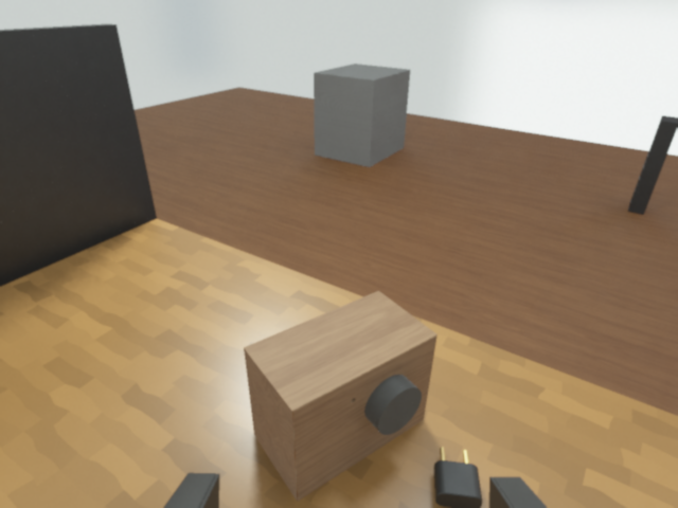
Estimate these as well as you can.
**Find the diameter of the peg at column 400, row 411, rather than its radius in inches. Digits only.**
1.7

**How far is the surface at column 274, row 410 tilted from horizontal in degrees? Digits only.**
90

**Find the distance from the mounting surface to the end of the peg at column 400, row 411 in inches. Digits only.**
0.7

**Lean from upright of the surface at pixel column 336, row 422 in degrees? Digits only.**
0

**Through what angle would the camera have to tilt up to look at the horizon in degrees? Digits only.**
30

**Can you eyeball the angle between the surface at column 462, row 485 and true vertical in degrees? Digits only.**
90

